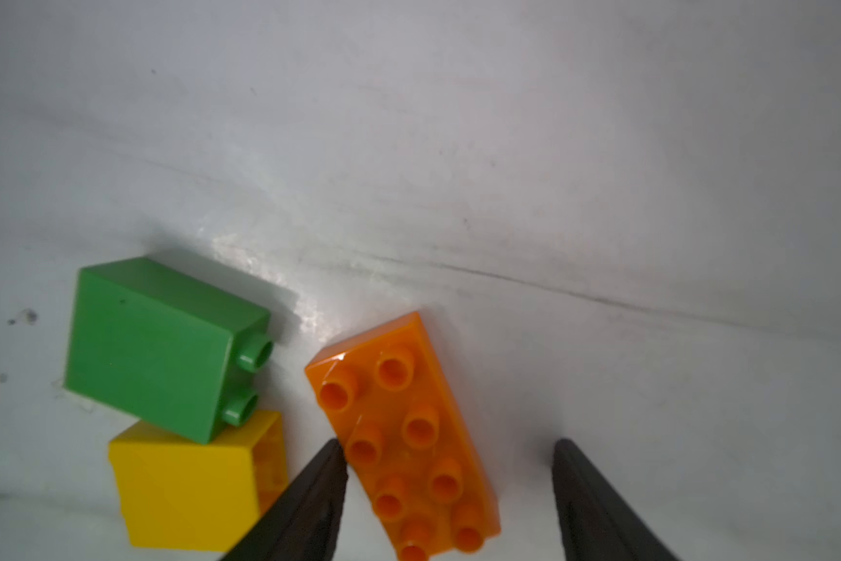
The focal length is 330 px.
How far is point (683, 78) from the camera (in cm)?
7.6
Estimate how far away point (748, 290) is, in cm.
8.5
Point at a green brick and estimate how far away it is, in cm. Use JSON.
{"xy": [160, 347], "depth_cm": 7.9}
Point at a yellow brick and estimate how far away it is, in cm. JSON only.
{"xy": [190, 484], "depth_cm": 8.7}
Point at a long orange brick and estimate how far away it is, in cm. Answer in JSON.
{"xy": [401, 438], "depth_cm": 8.5}
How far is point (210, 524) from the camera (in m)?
0.090
